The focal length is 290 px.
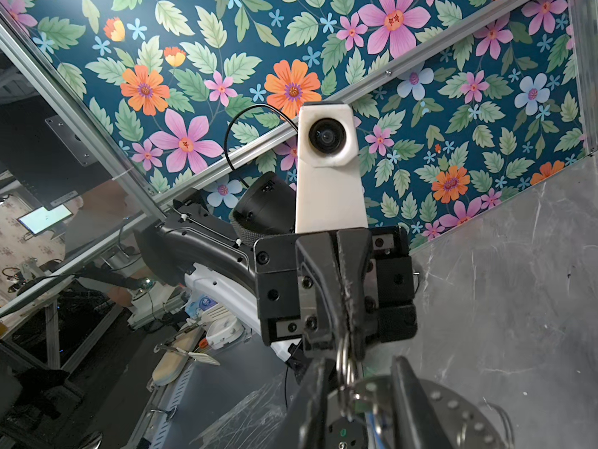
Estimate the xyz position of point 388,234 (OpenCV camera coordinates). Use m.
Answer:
(0.063, 0.006, 0.191)

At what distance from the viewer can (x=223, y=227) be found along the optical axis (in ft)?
1.27

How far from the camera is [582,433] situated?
283 millimetres

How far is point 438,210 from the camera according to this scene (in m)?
0.71

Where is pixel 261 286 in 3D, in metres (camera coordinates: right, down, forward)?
(-0.020, 0.035, 0.186)

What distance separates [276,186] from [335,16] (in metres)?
0.46

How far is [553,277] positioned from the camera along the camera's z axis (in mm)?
420

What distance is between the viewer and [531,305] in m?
0.41

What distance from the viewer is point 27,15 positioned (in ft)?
1.96

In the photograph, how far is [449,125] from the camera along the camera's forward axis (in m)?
0.62

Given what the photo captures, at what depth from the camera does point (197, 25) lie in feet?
1.92

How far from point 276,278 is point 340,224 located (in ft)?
0.16

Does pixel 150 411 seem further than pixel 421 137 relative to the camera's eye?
Yes

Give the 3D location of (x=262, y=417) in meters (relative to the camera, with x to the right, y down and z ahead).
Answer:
(-0.061, 0.338, 0.587)

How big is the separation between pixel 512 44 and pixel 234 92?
62.1 centimetres

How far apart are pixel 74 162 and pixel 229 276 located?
24.72 inches

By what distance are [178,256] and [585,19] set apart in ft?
2.92

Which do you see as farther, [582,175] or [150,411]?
[150,411]

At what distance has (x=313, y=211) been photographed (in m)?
0.18

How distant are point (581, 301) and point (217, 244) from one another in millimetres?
532

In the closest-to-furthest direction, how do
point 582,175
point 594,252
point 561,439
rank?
point 561,439 → point 594,252 → point 582,175

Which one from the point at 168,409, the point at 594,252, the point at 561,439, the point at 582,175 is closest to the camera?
the point at 561,439

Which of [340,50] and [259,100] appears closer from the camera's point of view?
[340,50]
